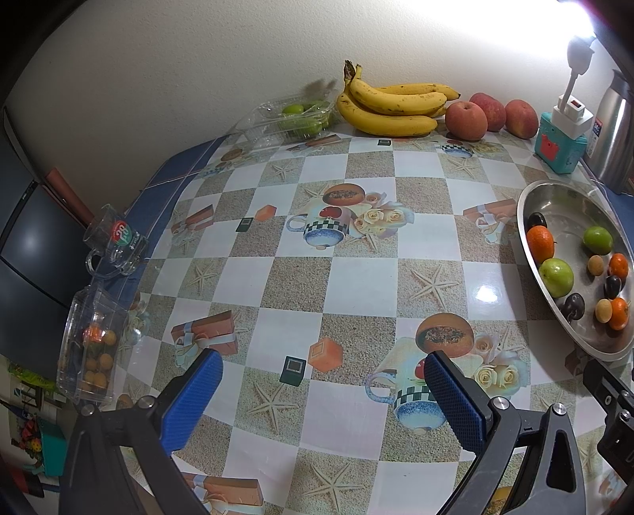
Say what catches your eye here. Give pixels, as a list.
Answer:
- glass mug [115,242]
- round steel tray [527,206]

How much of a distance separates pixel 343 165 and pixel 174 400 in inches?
13.14

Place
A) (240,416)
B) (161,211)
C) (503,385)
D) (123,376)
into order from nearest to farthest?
1. (503,385)
2. (240,416)
3. (123,376)
4. (161,211)

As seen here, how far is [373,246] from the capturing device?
246mm

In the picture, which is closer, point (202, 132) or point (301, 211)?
point (301, 211)

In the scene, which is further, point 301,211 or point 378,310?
point 301,211

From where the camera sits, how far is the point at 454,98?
291 millimetres

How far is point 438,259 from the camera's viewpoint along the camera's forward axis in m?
0.220

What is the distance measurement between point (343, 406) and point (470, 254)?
7.39 inches

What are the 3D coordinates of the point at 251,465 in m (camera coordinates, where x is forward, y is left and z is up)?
(0.165, 0.062, -0.167)

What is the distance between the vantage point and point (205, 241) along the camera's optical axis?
1.040ft

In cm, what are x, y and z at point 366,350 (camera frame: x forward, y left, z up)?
(19.7, -3.9, -6.0)

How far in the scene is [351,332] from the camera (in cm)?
20.8

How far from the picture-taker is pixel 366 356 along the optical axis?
0.194m

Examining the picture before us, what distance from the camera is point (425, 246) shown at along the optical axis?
0.755 ft

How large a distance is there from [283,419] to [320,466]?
52 mm

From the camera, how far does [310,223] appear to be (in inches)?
11.05

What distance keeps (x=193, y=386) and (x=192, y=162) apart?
1.919 ft
